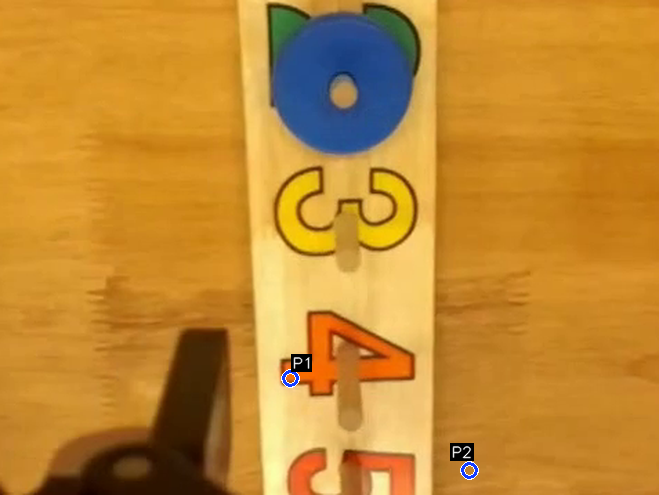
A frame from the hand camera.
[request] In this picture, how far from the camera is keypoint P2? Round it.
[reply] ~34 centimetres
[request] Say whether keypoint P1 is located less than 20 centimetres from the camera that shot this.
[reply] no
